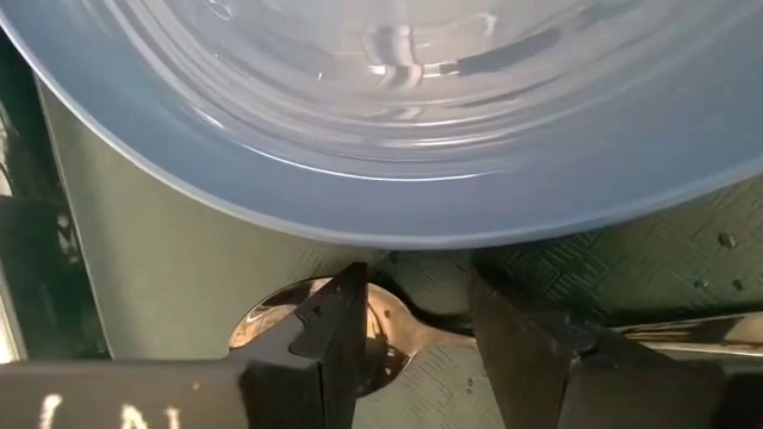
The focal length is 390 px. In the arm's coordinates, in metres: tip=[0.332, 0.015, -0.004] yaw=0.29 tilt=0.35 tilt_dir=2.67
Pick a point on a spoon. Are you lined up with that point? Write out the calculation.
Spoon: pixel (398, 335)
Where the gripper would land: (425, 277)
Offset right in the picture ≈ -0.007 m
Offset up in the picture ≈ -0.018 m
Picture right, in the arm's axes = (cos(yaw), sin(yaw)) = (cos(0.29), sin(0.29)) = (0.958, 0.286)
Picture up, in the arm's axes = (-sin(yaw), cos(yaw)) = (-0.286, 0.958)
Move = offset right × picture right + offset up × picture up = -0.007 × (0.958, 0.286) + (-0.018) × (-0.286, 0.958) = (-0.002, -0.019) m
New position = tip + move = (0.332, 0.015) + (-0.002, -0.019) = (0.330, -0.004) m
Length of the move = √((-0.002)² + (-0.019)²) = 0.019 m
Lined up (within 0.02 m)? 0.019 < 0.02, so yes
